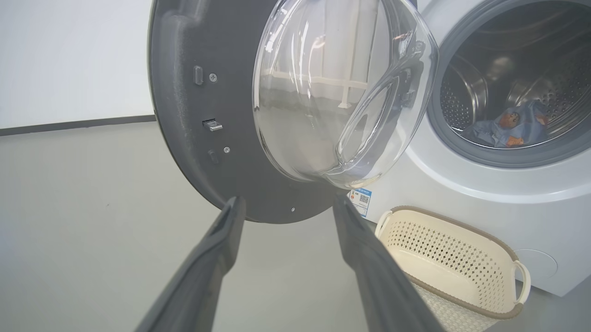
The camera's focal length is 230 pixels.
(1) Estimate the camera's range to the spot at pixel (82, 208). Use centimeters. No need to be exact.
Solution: ~73 centimeters
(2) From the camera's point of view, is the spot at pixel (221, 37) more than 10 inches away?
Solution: No
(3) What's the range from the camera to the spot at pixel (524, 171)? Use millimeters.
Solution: ~434 millimeters
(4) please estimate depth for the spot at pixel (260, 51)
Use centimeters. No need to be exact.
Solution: ~22 centimeters
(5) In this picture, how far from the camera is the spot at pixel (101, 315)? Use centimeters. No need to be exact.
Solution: ~45 centimeters
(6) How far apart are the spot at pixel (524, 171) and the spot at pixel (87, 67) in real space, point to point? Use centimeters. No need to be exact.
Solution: ~181 centimeters
